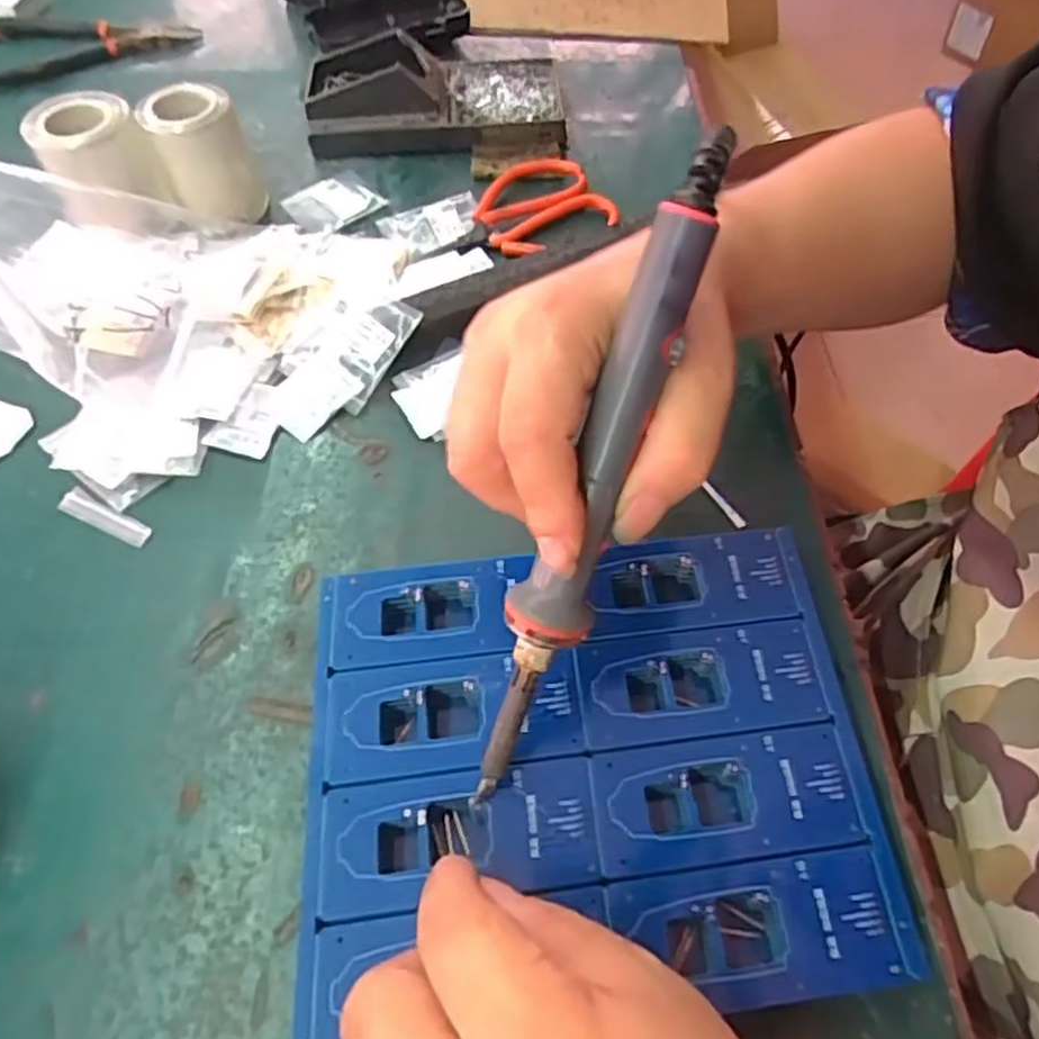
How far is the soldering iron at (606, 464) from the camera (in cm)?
24.4
